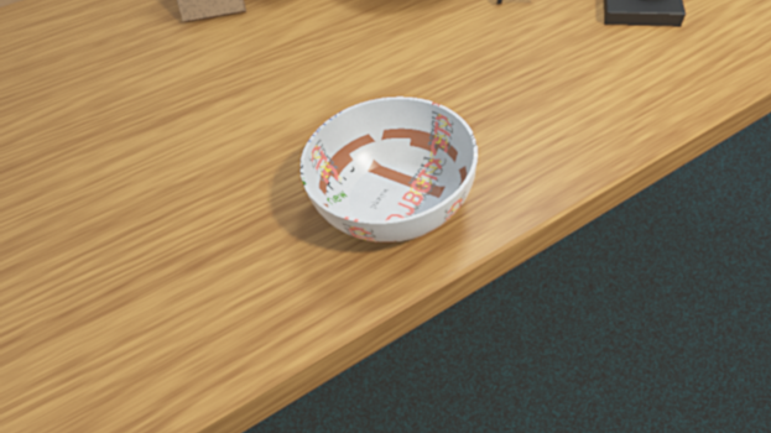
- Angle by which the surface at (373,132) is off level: 63 degrees
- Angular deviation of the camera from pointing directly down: 39 degrees
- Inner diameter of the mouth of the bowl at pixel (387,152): 9.2 centimeters
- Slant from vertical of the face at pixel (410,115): 10 degrees
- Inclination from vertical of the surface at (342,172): 46 degrees
